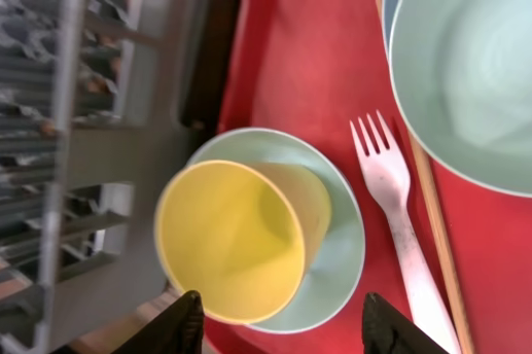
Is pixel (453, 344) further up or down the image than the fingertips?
down
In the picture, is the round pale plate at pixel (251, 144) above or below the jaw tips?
above
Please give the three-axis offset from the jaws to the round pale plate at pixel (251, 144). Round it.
left: 2 cm; up: 1 cm; forward: 11 cm
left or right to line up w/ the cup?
left
